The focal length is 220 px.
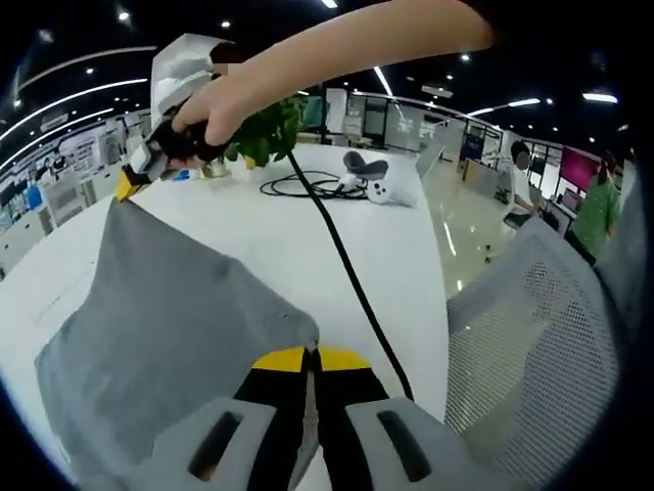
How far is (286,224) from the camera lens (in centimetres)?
41.3

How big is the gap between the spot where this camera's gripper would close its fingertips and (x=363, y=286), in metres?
0.169

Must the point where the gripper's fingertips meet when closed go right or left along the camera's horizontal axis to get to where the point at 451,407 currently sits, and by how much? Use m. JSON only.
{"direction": "right", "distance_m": 0.132}

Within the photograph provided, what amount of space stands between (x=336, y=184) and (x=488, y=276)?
514 millimetres

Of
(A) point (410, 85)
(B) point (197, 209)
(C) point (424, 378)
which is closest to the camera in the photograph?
(C) point (424, 378)

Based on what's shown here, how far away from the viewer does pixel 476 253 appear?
2.022 meters

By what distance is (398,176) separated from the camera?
86.1 cm

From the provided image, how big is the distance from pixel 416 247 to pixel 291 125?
47.7 centimetres

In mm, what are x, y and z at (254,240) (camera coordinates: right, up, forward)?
(-111, 14, 359)

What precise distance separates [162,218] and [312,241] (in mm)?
371

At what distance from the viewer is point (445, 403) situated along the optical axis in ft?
0.470

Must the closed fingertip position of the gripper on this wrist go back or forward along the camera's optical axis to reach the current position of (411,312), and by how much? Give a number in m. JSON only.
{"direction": "forward", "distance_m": 0.122}

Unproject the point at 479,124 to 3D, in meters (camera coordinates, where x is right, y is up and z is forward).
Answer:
(4.744, 3.708, 4.315)

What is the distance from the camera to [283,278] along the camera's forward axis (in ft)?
0.937

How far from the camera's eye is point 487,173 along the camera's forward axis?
4038mm

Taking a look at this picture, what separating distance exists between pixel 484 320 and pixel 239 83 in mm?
361

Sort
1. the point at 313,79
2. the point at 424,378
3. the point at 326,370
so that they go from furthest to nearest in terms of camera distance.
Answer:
the point at 424,378 → the point at 313,79 → the point at 326,370

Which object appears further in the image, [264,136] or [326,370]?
[264,136]

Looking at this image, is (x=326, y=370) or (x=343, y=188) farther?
(x=343, y=188)

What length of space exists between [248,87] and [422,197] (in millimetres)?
647

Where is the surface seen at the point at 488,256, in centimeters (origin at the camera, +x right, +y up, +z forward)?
(192.9, -8.0, 192.9)

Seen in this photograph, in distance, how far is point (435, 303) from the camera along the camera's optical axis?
260 mm

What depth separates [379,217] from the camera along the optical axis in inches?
18.73

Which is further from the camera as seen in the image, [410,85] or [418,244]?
[410,85]

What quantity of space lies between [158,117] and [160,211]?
1.312 ft

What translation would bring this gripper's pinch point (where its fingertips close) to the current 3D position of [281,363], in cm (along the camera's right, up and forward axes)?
(-1.5, -0.2, -3.6)

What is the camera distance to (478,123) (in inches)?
169.78
